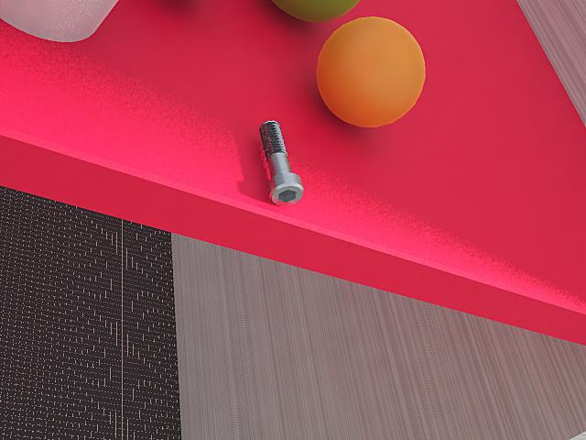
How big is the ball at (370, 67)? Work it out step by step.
True span ≈ 5.5 cm
Endpoints: (370, 16), (370, 126)
Span in pixels = 126 - 16 = 110 px
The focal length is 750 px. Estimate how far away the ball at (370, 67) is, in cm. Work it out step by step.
Distance from the camera = focal length × true span / span in pixels = 750 × 5.5 / 110 = 37.5 cm
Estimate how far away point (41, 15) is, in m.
0.298
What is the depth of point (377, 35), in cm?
37.0
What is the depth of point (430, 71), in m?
0.514
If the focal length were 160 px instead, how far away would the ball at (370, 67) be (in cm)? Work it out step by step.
Distance from the camera = focal length × true span / span in pixels = 160 × 5.5 / 110 = 8.0 cm
